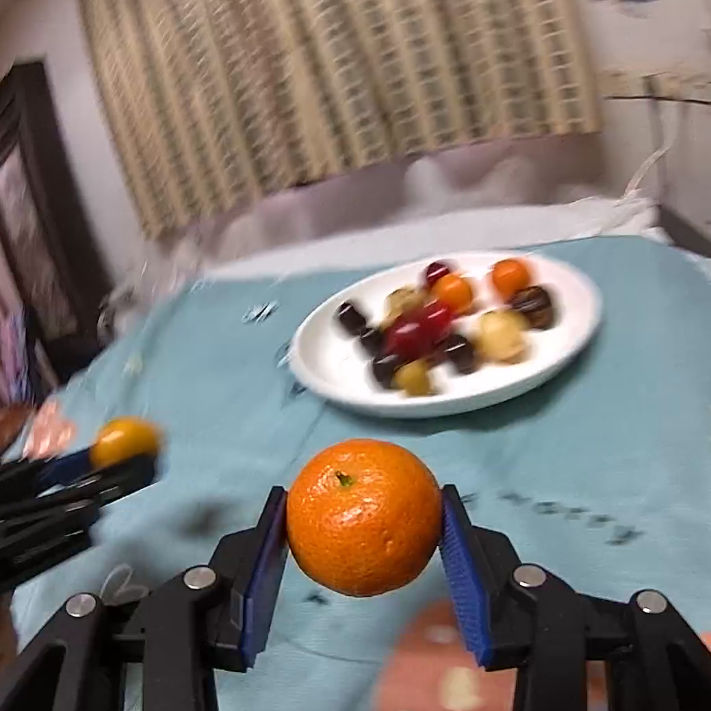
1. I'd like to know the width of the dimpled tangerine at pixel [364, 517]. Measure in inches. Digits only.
1.6
